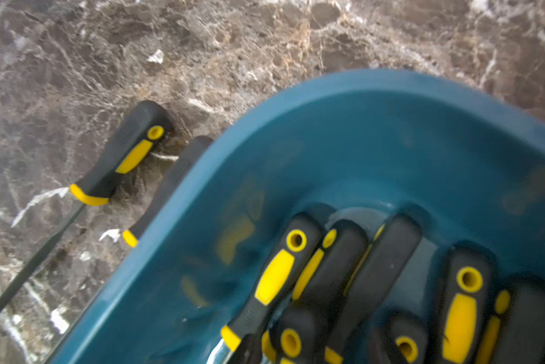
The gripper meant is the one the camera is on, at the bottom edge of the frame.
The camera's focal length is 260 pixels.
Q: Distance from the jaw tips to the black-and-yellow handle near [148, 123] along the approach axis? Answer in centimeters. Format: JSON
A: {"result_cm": 7.2}
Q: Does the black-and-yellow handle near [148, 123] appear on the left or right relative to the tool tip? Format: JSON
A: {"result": "left"}
